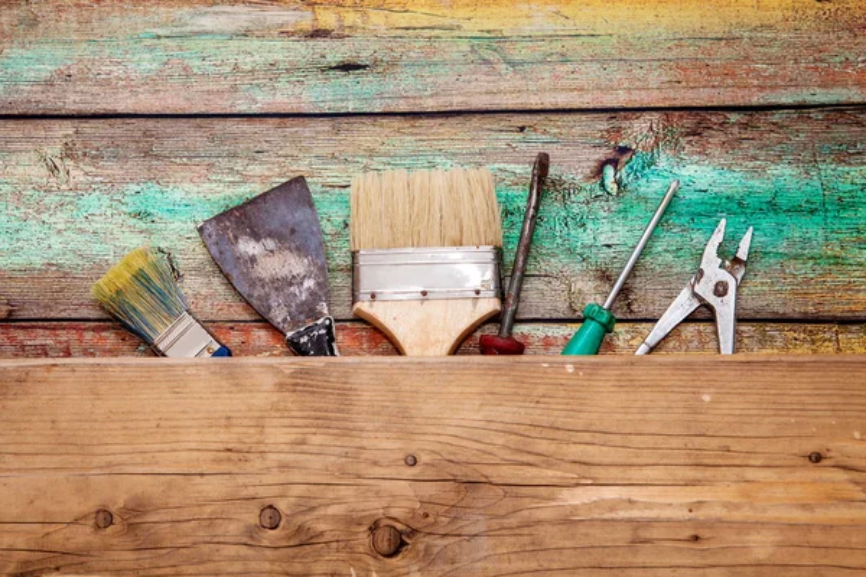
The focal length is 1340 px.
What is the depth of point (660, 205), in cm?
91.5
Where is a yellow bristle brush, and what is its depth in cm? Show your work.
Pixel: (426, 256)
Edge pixels: (425, 170), (427, 355)
Span in the image = √((427 - 425)² + (355 - 170)²) = 185 px
Actual span ≈ 12.1 cm
Depth = focal length × actual span / span in the image = 1340 × 12.1 / 185 = 87.6 cm
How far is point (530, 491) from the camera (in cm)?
82.3
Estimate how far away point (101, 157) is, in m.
0.947
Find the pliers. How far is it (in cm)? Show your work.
Pixel: (707, 293)
Edge pixels: (645, 354), (751, 227)
Span in the image = √((751 - 645)² + (354 - 227)²) = 165 px
Actual span ≈ 11.0 cm
Depth = focal length × actual span / span in the image = 1340 × 11.0 / 165 = 89.3 cm
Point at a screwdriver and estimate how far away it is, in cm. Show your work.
Pixel: (602, 312)
Edge pixels: (578, 354), (679, 181)
Span in the image = √((679 - 578)² + (354 - 181)²) = 200 px
Actual span ≈ 13.0 cm
Depth = focal length × actual span / span in the image = 1340 × 13.0 / 200 = 87.1 cm
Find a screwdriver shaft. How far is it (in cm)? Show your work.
Pixel: (641, 244)
Edge pixels: (605, 309), (677, 181)
Span in the image = √((677 - 605)² + (309 - 181)²) = 147 px
Actual span ≈ 9.9 cm
Depth = focal length × actual span / span in the image = 1340 × 9.9 / 147 = 90.2 cm
